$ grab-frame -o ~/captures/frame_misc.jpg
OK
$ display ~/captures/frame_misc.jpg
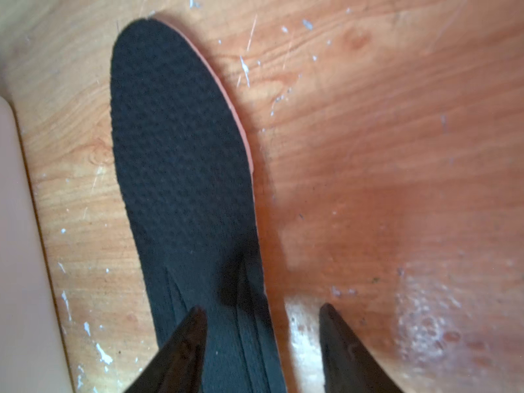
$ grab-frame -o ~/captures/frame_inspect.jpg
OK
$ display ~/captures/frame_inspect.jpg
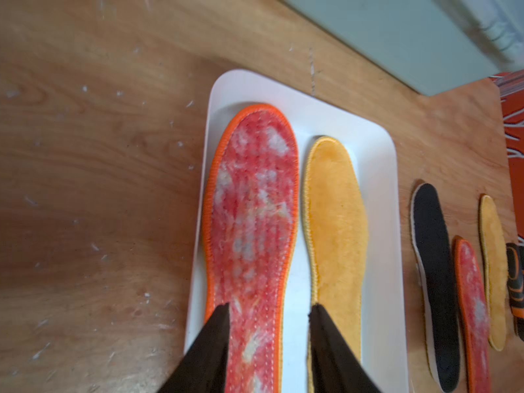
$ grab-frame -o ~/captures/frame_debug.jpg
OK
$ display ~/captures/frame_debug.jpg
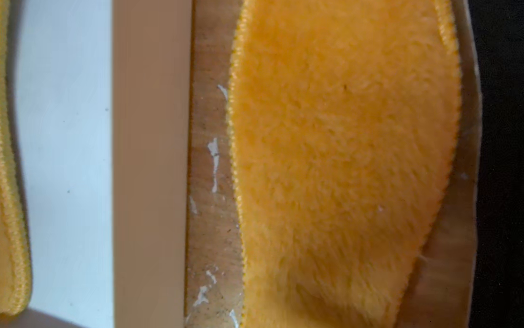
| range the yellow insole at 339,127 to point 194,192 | 6.8 centimetres |
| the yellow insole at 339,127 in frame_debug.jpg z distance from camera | 10.7 centimetres |
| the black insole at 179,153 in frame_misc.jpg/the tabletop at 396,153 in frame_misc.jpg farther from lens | the black insole |
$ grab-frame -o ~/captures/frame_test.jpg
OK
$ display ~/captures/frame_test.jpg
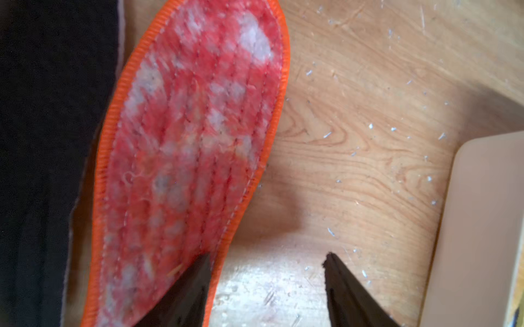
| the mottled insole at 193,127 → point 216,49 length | 3.9 centimetres |
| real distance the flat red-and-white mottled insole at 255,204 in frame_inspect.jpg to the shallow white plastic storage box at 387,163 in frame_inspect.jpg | 14.7 centimetres |
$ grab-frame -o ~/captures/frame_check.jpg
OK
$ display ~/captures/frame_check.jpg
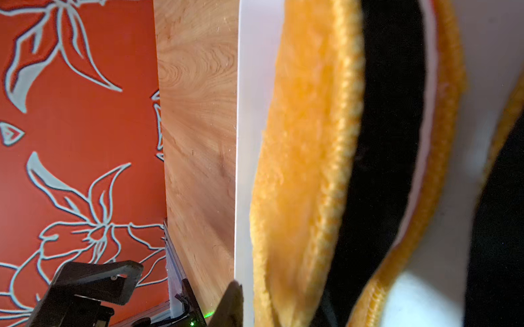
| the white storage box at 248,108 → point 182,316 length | 43.9 centimetres |
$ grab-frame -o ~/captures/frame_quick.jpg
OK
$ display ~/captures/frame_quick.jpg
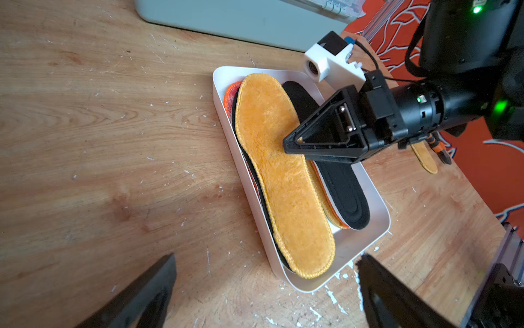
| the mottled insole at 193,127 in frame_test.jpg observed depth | 9.2 centimetres |
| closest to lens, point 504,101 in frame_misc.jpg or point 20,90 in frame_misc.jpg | point 504,101 in frame_misc.jpg |
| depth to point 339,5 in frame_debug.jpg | 10.8 centimetres |
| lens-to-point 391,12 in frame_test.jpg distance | 12.0 centimetres |
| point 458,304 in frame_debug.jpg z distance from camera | 9.4 centimetres |
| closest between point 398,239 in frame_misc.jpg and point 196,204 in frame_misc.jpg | point 398,239 in frame_misc.jpg |
